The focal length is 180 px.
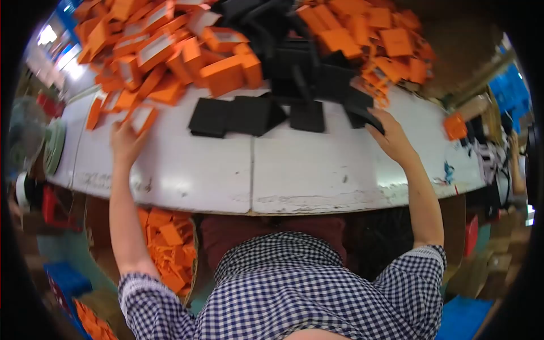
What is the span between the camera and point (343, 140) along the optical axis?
395 millimetres

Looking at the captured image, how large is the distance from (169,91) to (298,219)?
50.9cm

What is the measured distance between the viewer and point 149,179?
1.112ft

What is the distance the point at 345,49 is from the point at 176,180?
1.746 ft

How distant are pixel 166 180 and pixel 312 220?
1.364 ft

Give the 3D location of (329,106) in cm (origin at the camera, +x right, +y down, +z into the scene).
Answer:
(13.9, -14.5, 40.1)

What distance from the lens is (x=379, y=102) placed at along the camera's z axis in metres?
0.420

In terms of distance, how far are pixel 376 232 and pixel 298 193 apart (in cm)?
44.6

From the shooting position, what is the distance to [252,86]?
1.313 ft

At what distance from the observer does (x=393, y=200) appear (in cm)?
37.0

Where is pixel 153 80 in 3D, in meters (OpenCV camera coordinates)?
(-0.310, -0.221, 0.335)

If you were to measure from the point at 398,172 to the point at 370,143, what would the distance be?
12.3cm

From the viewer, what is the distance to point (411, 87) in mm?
428

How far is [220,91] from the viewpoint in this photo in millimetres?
390

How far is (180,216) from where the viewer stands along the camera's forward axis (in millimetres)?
619

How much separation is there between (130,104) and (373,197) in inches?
27.21

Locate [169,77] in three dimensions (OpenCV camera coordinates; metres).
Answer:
(-0.263, -0.225, 0.346)

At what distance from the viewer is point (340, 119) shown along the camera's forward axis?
401 mm
